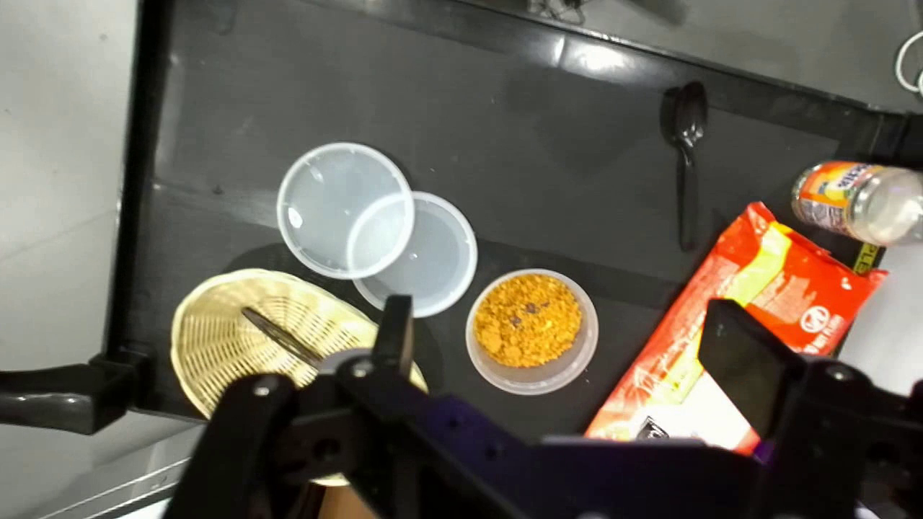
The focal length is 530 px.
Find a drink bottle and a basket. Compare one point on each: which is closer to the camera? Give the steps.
Drink bottle: at (843, 198), depth ~ 43.2 cm
Basket: at (215, 345), depth ~ 47.8 cm
Depths: 43.2 < 47.8
Closer to the camera: drink bottle
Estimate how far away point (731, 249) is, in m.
0.477
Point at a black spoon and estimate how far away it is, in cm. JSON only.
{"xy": [689, 158], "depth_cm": 47.4}
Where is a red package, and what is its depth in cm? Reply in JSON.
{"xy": [670, 360], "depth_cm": 48.5}
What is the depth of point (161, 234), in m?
0.475
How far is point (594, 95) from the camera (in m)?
0.462
